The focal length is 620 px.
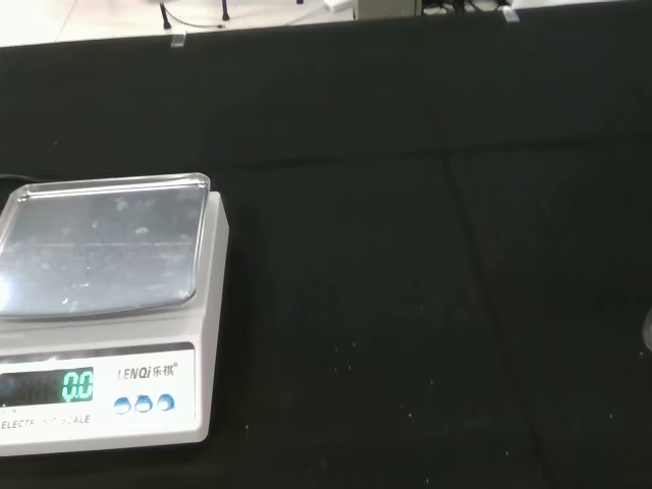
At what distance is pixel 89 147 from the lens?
748 millimetres

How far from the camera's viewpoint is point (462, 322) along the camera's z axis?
1.774 ft

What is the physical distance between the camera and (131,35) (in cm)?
235.1

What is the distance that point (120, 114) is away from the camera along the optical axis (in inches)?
31.29

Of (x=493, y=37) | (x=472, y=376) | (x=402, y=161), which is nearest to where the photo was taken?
(x=472, y=376)

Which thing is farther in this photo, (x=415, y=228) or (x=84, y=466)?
(x=415, y=228)

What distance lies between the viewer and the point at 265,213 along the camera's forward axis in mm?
651

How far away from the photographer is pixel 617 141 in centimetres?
71.2

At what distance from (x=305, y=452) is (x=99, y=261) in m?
0.228

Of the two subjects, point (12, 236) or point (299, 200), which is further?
point (299, 200)

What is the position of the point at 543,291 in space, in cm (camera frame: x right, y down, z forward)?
(19.3, 4.2, 56.2)

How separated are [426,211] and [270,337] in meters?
0.217

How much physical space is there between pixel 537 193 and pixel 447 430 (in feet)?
0.978

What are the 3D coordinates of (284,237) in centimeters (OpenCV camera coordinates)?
(-4.4, -0.8, 62.4)

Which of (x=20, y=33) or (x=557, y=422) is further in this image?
(x=20, y=33)

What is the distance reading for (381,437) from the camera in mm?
469

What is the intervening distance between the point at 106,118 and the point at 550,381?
60.3 cm

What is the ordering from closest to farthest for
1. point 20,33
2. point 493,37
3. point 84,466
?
1. point 84,466
2. point 493,37
3. point 20,33

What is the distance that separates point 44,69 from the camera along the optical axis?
88.3cm

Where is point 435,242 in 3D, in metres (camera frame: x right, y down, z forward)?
(0.105, -0.002, 0.611)

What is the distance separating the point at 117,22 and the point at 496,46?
195.8cm

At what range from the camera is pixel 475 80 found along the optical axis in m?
0.816

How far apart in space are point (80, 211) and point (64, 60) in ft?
1.451
